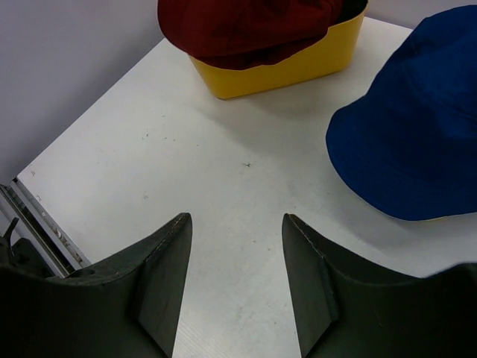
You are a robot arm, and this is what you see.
If the goal is to get the blue hat farther from the photo's vertical midline, should I tap its right or left side?
=> Left.
Which of the gripper's sides, left or right, faces the blue brim from the wrist camera's view?
=> Right.
If the gripper's shell got scuffed by the blue hat, which side, right or left in the camera's view, would the scuff most likely be on?
=> Right.
If each half of the frame held a separate inventory, which half's inventory, left or right, would contain the blue brim?
=> Right.
Between saying the yellow plastic basket located at 330,55 is on the photo's right and saying it is on the photo's left, which is accurate, the second or the first?
=> The first.
